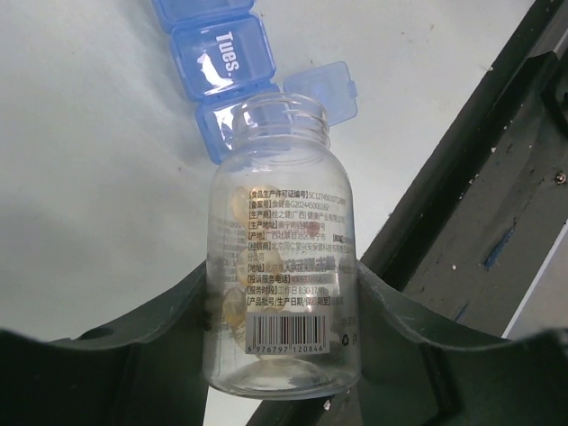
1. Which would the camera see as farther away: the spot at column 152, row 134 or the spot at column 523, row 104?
The spot at column 523, row 104.
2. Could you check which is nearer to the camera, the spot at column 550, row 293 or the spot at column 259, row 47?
The spot at column 259, row 47.
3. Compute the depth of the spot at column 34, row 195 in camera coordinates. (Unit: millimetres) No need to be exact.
~141 mm.
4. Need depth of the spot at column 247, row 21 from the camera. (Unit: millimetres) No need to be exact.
~148 mm.
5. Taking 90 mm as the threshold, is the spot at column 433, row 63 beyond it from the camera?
Yes.
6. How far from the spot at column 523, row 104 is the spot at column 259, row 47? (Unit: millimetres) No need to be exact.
~223 mm.
